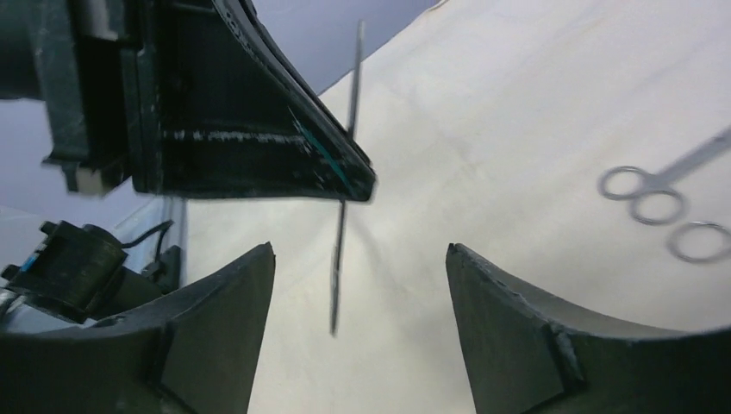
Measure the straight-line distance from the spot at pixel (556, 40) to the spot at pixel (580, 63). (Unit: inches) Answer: 1.9 inches.
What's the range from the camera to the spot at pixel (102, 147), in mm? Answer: 115 millimeters.
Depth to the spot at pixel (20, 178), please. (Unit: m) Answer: 0.613 meters.
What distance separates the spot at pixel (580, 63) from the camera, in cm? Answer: 33.4 centimeters.
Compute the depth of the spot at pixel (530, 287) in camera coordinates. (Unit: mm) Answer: 97 millimeters.
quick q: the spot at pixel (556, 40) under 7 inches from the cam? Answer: No.
